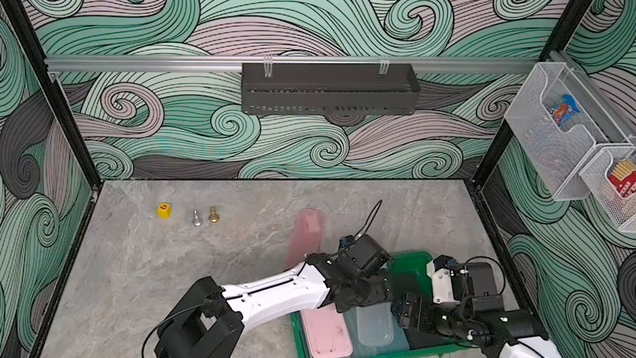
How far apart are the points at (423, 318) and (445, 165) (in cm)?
66.6
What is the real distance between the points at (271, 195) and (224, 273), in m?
0.295
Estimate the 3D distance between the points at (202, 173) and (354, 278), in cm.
70.2
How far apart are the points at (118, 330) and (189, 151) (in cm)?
55.0
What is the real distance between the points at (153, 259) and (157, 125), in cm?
37.7
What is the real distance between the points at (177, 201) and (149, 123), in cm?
23.3
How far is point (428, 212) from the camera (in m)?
1.170
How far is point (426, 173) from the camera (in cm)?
127.0
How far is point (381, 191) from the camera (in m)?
1.220
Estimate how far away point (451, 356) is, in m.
0.889
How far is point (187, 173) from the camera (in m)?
1.257
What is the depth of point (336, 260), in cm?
71.6
